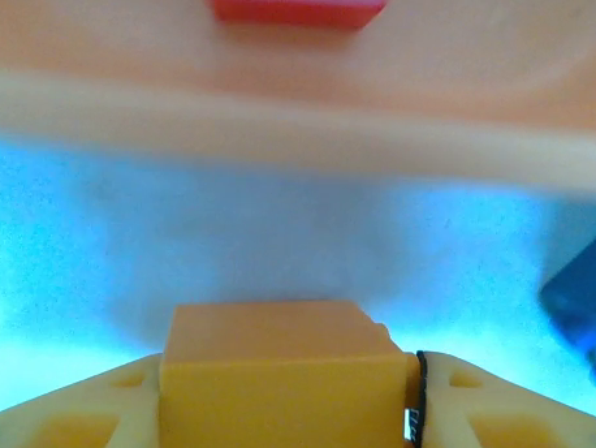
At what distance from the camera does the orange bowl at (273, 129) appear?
4.6 centimeters

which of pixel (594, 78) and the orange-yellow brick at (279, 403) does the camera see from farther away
pixel (594, 78)

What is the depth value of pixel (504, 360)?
12.3 centimeters

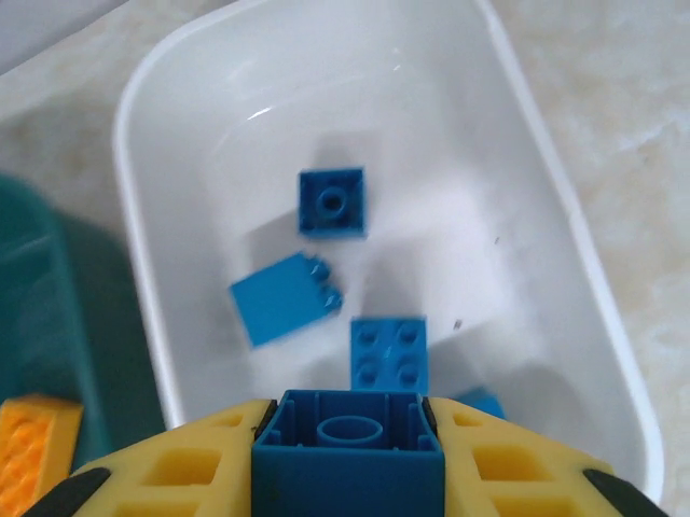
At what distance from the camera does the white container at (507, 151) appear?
17.8 centimeters

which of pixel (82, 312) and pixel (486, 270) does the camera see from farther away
pixel (486, 270)

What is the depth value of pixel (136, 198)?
17.3 centimeters

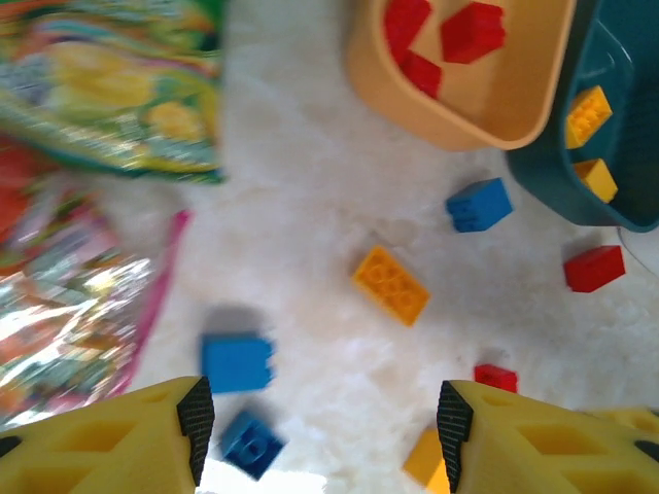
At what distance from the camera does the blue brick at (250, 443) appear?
25.6 centimeters

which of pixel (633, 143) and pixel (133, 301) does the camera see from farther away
pixel (633, 143)

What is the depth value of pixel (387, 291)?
30.3 centimeters

